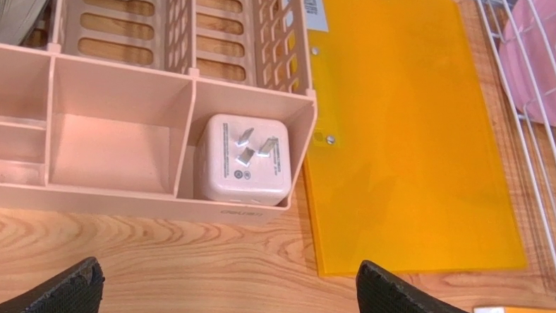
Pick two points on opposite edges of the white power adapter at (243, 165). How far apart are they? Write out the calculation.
True span ≈ 5.9 cm
Edges: (240, 202), (248, 116)
Span in pixels = sqrt((248 - 240)^2 + (202 - 116)^2) = 86 px
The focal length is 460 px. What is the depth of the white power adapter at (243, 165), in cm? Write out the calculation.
Depth = focal length * true span / span in pixels = 460 * 5.9 / 86 = 31.6 cm
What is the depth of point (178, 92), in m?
0.286
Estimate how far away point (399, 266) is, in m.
0.383
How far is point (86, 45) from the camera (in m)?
0.353
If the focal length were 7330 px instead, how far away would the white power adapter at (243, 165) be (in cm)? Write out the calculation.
Depth = focal length * true span / span in pixels = 7330 * 5.9 / 86 = 502.9 cm
